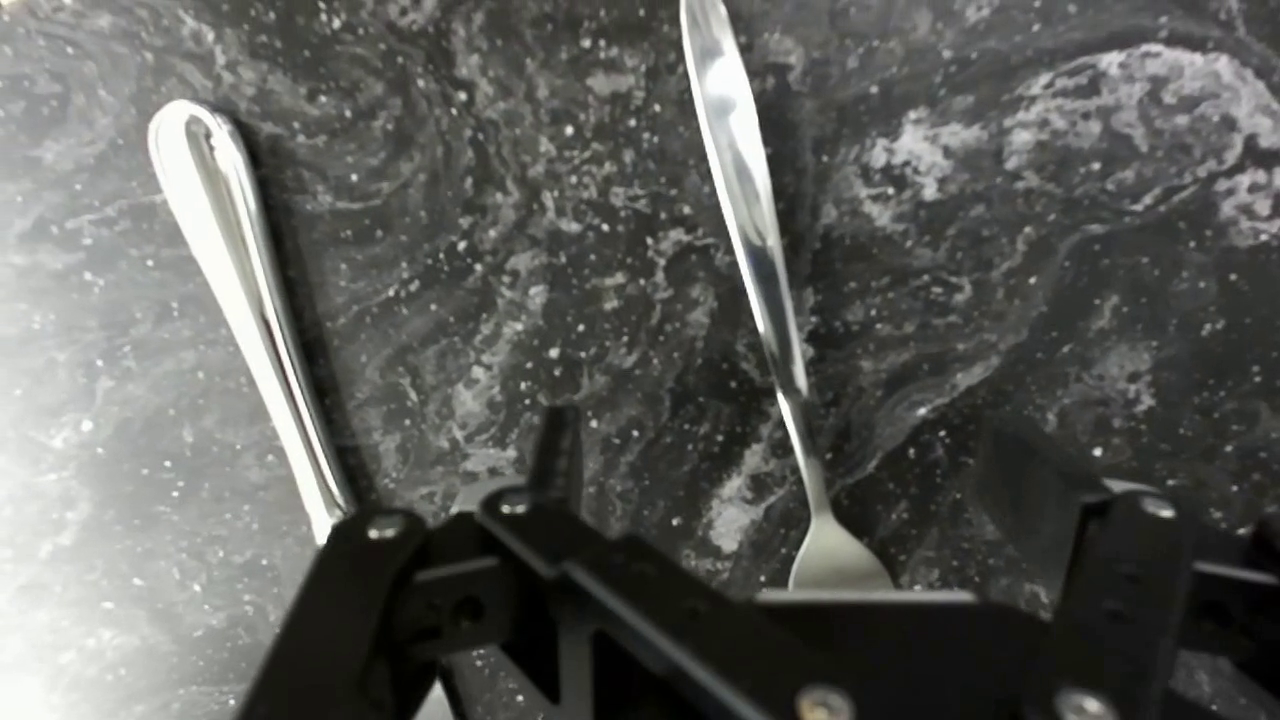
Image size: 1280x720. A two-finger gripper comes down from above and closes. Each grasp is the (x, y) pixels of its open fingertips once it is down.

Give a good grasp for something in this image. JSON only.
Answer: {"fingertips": [[207, 353], [341, 310]]}

